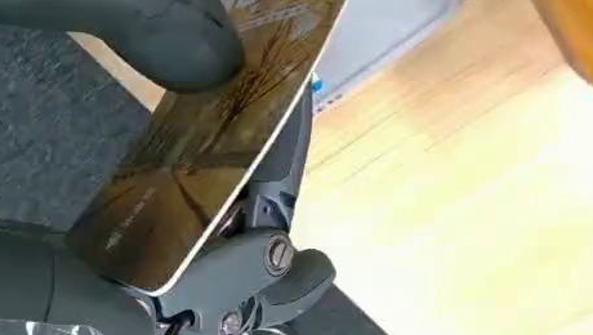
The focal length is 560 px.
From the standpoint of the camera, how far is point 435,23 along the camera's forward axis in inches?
6.94

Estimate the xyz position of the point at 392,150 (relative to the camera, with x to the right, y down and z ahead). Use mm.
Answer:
(40, -8, 249)

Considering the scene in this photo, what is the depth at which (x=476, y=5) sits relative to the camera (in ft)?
0.70

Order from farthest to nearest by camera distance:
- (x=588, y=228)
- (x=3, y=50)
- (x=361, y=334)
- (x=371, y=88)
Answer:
(x=361, y=334) > (x=3, y=50) > (x=588, y=228) > (x=371, y=88)

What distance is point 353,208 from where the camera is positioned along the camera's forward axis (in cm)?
26.5

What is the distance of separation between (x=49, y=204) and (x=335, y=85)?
3.662ft

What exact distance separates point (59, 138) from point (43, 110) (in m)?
0.07

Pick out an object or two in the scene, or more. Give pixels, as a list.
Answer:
- card (227,110)

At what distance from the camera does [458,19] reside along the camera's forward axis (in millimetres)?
216

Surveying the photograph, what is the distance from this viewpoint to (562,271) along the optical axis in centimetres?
33.6

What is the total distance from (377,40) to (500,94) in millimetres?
91

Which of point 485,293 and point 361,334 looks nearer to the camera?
point 485,293

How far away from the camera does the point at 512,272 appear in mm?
325

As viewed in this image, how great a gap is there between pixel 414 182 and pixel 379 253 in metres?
0.04

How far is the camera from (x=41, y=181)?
1108 millimetres

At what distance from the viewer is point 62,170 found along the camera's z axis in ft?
3.63

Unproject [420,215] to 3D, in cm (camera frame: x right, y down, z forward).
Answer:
(5.8, 2.2, 27.9)

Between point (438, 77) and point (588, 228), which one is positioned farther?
point (588, 228)
